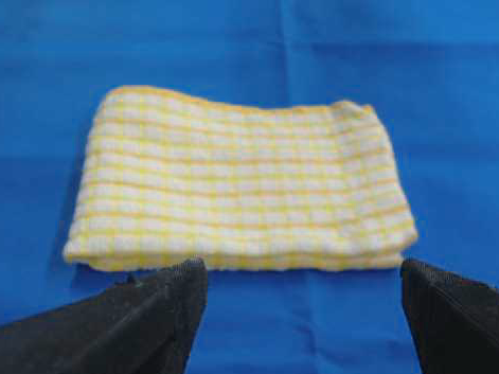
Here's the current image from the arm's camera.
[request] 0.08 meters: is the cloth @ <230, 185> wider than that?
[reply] Yes
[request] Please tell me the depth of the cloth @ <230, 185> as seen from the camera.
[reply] About 395 millimeters
